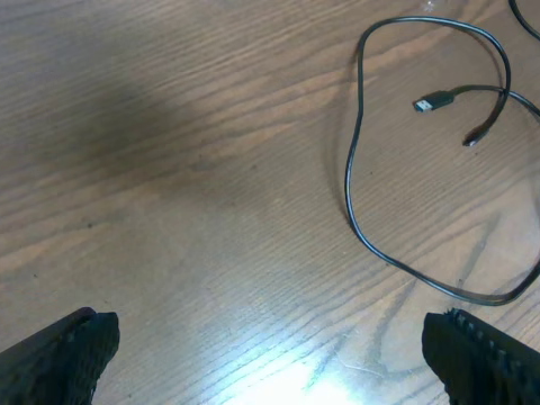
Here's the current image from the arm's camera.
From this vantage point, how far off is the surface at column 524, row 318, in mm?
342
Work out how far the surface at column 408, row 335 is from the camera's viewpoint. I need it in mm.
319
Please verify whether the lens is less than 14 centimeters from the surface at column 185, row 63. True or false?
false
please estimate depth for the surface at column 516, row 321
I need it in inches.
13.4
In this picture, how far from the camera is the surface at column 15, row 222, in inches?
11.2
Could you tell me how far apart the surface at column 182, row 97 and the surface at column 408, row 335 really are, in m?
0.292
